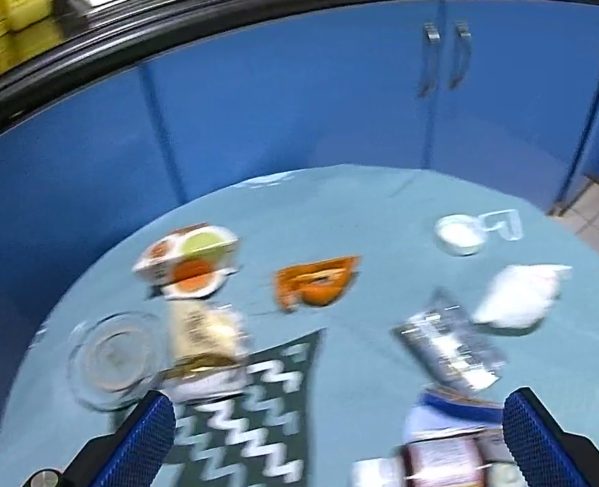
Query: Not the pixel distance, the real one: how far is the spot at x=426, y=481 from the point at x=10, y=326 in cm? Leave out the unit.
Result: 42.3
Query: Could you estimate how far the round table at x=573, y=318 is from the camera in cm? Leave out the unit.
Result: 26.7
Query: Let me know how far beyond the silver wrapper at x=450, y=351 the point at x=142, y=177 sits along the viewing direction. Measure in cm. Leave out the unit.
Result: 11.8
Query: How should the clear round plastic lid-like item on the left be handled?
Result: Grip gently by its rim.
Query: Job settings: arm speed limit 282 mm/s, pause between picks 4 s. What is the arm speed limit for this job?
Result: The arm speed limit is 282 mm/s.
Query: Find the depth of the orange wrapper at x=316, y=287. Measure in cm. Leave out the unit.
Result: 29.8
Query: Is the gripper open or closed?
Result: The gripper is open, with its two fingers spread well apart.
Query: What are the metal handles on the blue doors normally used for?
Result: They are used for pulling the doors open and closed.
